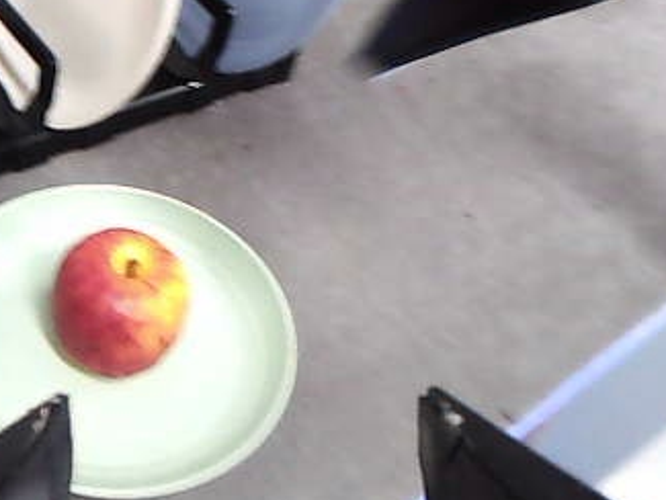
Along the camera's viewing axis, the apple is 464mm out.
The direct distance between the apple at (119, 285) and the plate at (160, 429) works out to 82mm.
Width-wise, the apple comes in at 68mm.
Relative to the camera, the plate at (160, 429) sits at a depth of 488mm.
